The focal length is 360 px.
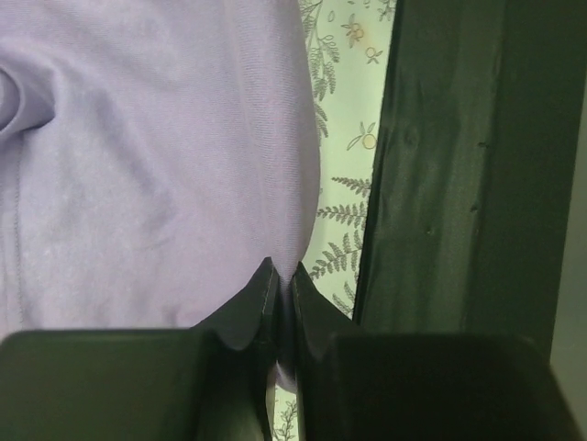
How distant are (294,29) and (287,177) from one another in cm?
5.8

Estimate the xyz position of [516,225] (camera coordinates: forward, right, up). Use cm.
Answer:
(21.5, 13.9, -0.1)

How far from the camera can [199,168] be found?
18.5 cm

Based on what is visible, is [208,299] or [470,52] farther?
[470,52]

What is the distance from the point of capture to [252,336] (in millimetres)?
74

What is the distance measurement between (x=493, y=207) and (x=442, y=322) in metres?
0.075

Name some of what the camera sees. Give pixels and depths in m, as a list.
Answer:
- table (449, 184): 0.212 m
- fabric (157, 165): 0.188 m

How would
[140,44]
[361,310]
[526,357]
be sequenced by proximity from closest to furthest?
[526,357], [140,44], [361,310]

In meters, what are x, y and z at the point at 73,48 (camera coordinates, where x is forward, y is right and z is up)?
(0.182, -0.109, 0.090)

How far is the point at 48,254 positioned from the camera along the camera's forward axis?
190 mm

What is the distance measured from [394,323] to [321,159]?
105 mm

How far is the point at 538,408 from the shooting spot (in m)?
0.029

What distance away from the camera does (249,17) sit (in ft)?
0.460

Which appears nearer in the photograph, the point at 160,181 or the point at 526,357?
the point at 526,357

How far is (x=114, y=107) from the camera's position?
0.185 meters

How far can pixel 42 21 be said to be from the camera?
7.18 inches

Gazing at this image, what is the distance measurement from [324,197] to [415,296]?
80 millimetres

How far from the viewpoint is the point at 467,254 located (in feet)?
0.700
